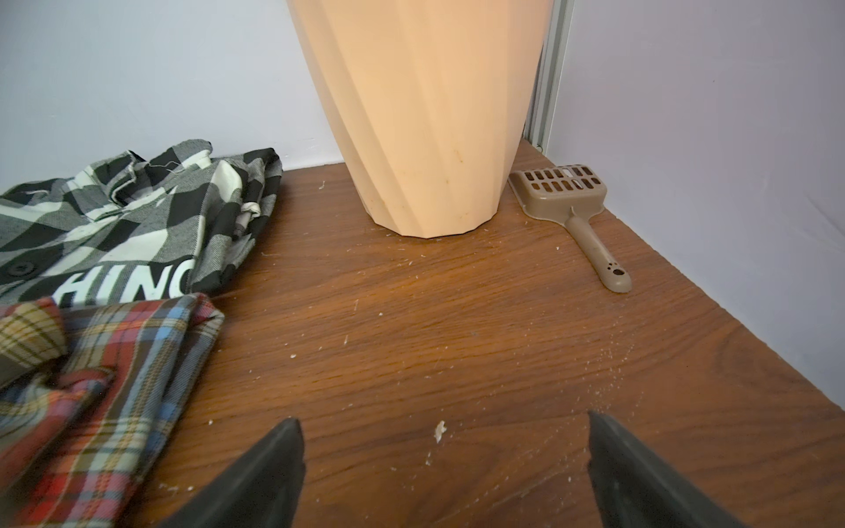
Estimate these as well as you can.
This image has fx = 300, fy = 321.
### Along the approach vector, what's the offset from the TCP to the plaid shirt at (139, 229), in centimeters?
19.7 cm

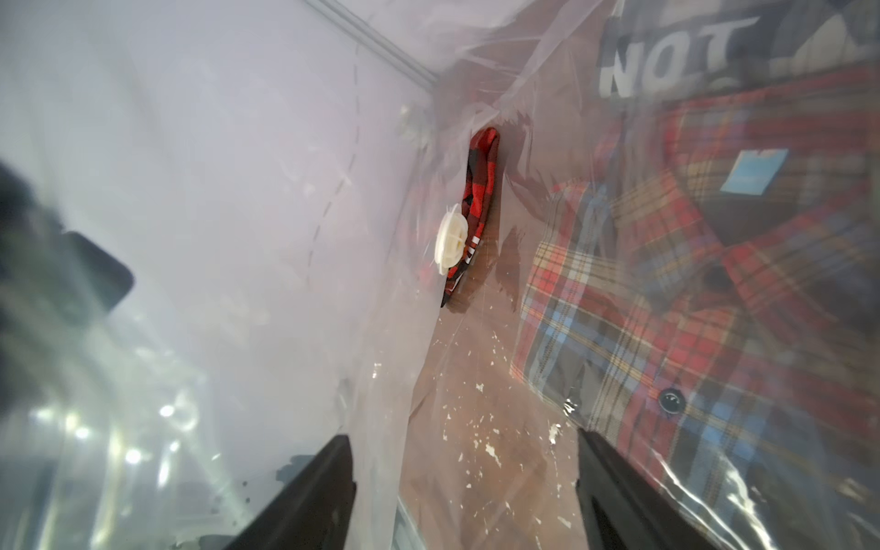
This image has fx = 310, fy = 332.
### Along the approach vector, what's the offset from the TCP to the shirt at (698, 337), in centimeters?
10.8 cm

